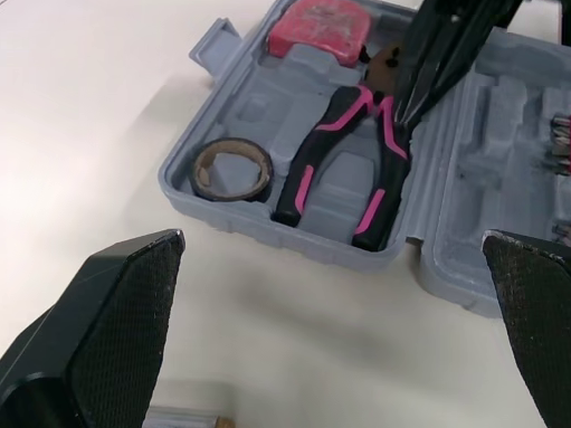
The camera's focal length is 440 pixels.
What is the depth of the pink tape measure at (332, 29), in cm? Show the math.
True span ≈ 5.9 cm
Opposite edges: (277, 22), (368, 35)
Span in pixels = √((368 − 277)² + (35 − 22)²) = 92 px
Distance = focal length × true span ÷ span in pixels = 440 × 5.9 ÷ 92 = 28.2 cm
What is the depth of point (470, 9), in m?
0.202
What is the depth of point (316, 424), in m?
0.170
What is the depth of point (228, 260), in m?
0.207
